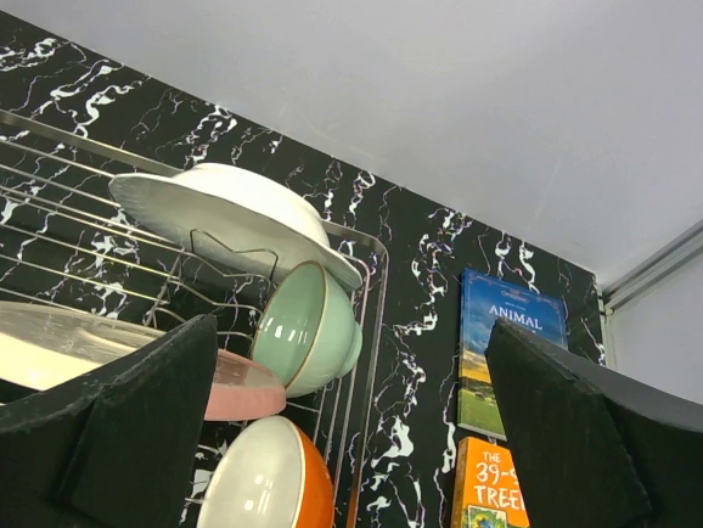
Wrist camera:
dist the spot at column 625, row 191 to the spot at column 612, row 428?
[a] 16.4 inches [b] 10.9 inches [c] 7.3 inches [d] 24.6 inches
[d] 24.6 inches
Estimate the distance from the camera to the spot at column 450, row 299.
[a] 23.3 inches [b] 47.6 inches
[a] 23.3 inches
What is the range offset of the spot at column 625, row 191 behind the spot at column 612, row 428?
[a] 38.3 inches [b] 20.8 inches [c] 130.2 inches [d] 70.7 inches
[b] 20.8 inches
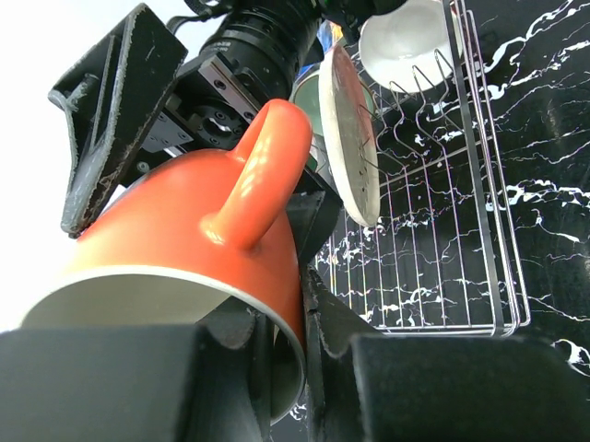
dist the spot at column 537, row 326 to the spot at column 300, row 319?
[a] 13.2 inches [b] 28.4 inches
[a] 13.2 inches
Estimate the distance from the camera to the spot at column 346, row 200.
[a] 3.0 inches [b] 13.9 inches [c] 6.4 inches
[b] 13.9 inches
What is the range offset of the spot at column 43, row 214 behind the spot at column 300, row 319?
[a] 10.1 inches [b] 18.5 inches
[b] 18.5 inches
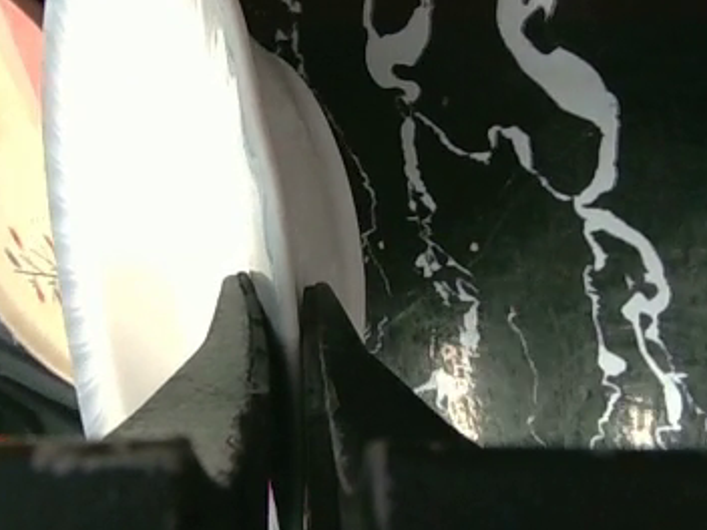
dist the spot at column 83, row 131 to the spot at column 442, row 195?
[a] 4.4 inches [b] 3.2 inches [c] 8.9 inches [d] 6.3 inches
[a] 4.4 inches
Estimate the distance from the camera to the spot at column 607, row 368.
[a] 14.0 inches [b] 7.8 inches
[b] 7.8 inches
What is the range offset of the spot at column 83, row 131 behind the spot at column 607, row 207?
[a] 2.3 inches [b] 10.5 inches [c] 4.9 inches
[a] 2.3 inches
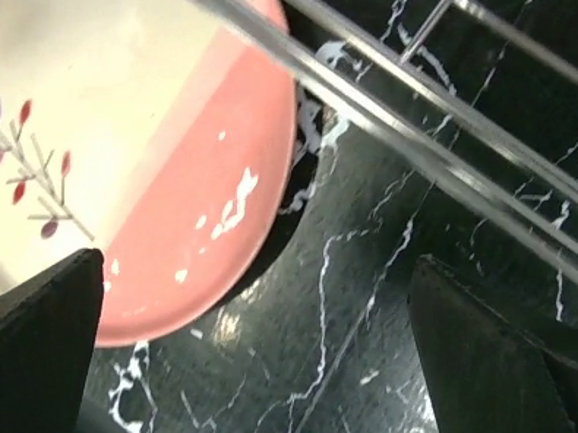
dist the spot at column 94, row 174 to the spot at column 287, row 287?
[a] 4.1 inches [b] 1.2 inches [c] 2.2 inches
[a] 4.1 inches
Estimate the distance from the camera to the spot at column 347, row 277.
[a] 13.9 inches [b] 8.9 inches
[b] 8.9 inches
